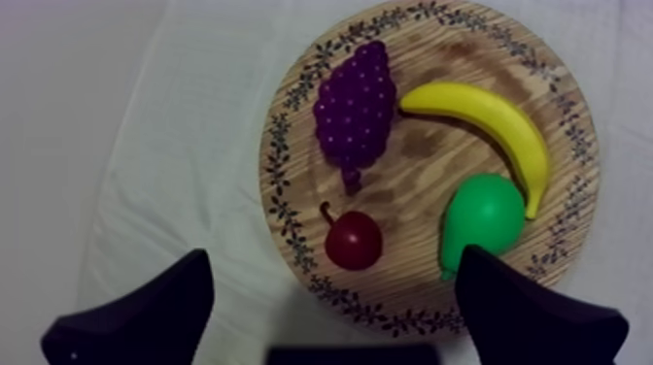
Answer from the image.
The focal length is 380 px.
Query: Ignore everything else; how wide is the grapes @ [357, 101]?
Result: about 6.8 centimeters
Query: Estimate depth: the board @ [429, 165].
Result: about 33.6 centimeters
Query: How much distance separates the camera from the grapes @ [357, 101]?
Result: about 30.8 centimeters
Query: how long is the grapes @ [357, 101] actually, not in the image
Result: about 12.7 centimeters
